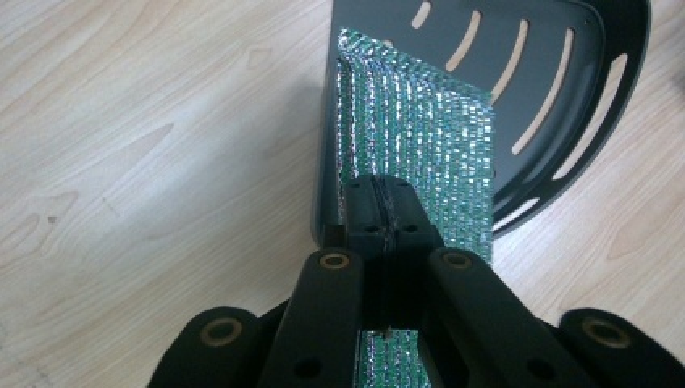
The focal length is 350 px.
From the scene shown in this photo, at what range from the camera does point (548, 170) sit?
0.26 metres

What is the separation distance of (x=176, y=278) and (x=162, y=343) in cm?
4.1

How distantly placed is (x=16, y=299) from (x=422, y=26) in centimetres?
32.4

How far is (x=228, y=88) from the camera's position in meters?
0.24

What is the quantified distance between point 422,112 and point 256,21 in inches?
6.04

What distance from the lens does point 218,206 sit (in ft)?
0.76

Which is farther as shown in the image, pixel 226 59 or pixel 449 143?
pixel 226 59

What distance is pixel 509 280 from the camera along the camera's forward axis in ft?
0.84

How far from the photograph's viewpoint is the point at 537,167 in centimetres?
26.4

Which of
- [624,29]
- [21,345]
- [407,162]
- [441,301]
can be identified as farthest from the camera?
[624,29]

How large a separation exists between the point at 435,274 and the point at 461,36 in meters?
0.25

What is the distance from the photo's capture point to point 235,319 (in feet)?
0.20

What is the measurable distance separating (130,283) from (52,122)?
11.4cm

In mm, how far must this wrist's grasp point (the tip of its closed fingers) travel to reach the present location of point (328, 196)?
129

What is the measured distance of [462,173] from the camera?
16.6 centimetres

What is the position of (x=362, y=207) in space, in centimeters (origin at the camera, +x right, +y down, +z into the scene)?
(0.6, 0.4, 9.6)

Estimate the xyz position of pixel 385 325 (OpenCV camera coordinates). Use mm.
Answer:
(11, 32, 86)

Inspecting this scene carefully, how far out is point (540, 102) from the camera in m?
0.27

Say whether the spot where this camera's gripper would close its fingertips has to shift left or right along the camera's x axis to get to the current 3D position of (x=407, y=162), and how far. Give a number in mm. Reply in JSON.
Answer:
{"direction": "right", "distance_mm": 19}

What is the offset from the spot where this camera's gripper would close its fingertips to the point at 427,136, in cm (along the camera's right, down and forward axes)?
(2.9, -3.3, 4.8)

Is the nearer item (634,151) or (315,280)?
(315,280)

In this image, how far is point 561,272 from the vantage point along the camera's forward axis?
263mm

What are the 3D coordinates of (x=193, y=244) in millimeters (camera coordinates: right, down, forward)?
(-96, 34, 228)

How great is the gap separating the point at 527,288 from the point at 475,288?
9.06 inches

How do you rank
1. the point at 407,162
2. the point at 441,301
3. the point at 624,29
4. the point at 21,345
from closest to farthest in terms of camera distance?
the point at 441,301 → the point at 407,162 → the point at 21,345 → the point at 624,29

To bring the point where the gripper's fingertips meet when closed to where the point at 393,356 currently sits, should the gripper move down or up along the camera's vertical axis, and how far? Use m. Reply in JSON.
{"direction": "down", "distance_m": 0.045}
